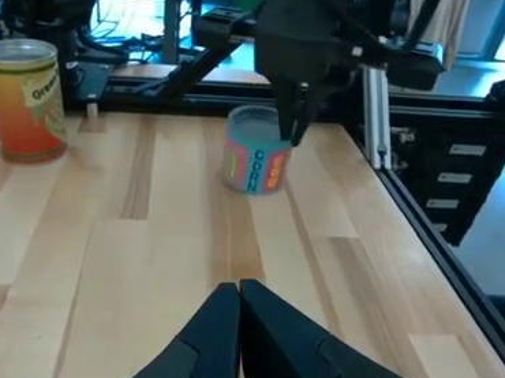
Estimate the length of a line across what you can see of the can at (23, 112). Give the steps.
Real span ≈ 11.2 cm
Edges: (15, 38), (29, 162)
Apparent span = √((29 − 15)² + (162 − 38)²) = 125 px
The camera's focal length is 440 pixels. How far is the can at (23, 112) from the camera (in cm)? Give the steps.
Depth = focal length × real span / apparent span = 440 × 11.2 / 125 = 39.4 cm
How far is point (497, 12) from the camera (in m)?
3.401
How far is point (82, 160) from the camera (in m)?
0.441
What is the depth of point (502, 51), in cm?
347.0
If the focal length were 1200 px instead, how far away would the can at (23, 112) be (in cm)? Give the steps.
Depth = focal length × real span / apparent span = 1200 × 11.2 / 125 = 107.5 cm
